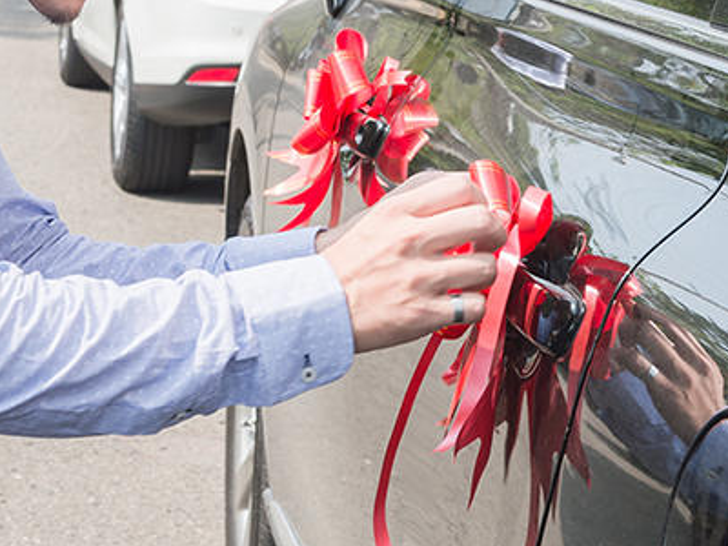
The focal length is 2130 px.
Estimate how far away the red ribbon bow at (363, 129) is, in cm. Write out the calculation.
Endpoints: (392, 58), (291, 228)
Real span ≈ 23.6 cm
Apparent span = √((392 - 291)² + (228 - 58)²) = 198 px
Distance from the camera = focal length × real span / apparent span = 2130 × 23.6 / 198 = 253.9 cm
